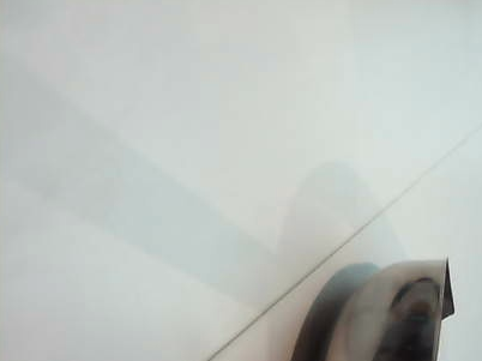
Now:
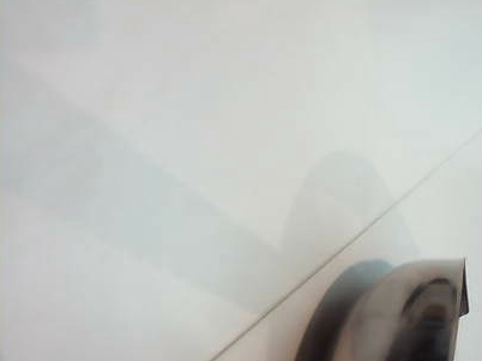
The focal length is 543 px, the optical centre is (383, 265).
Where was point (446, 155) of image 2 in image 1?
[429, 165]
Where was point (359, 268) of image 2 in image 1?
[350, 269]
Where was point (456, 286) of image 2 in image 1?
[439, 284]
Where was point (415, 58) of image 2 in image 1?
[398, 76]
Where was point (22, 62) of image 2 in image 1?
[61, 87]
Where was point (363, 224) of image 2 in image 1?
[353, 230]
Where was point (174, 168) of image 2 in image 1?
[185, 177]
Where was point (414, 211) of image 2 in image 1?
[400, 218]
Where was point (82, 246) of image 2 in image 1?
[109, 245]
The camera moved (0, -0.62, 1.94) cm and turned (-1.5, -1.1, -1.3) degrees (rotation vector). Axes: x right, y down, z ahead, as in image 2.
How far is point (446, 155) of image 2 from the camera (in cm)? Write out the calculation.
In image 1: (429, 165)
Lens distortion: small
Without the rotation = (429, 165) rotated by (1.5, 1.1, 1.3) degrees = (442, 151)
Disparity in x = 442 - 446 = -4 px, too small to triangulate
Estimated depth: about 34.7 cm
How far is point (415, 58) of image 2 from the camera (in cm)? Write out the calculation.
In image 1: (398, 76)
Lens distortion: small
Without the rotation = (398, 76) rotated by (1.5, 1.1, 1.3) degrees = (413, 60)
Disparity in x = 413 - 415 = -2 px, too small to triangulate
Estimated depth: about 28.2 cm
